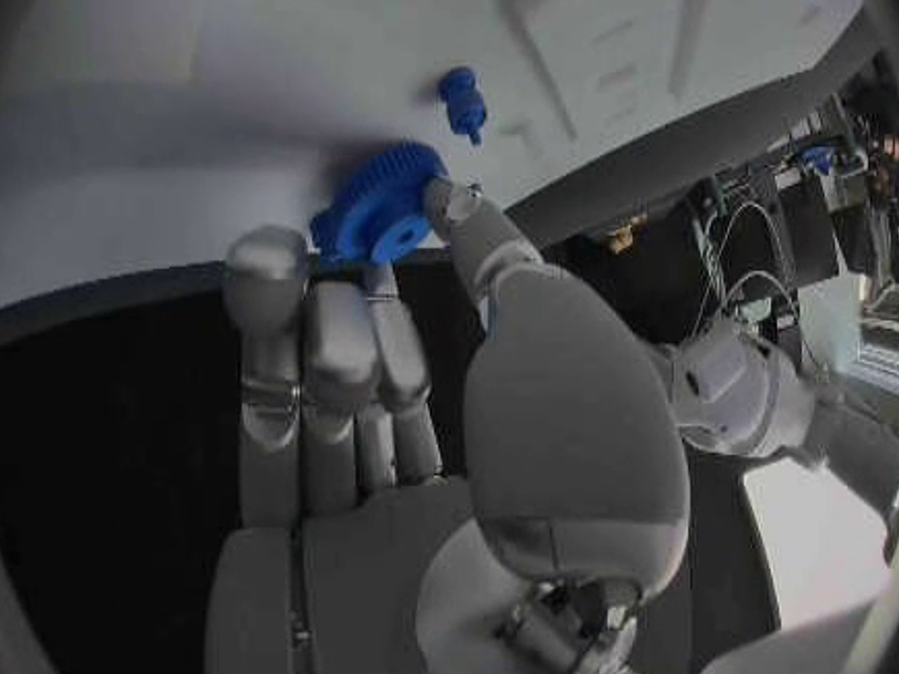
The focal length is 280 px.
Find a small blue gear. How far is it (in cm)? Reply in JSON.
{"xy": [377, 216], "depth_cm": 12.0}
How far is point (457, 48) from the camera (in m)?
0.072
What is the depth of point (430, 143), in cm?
11.6
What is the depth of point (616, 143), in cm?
16.5
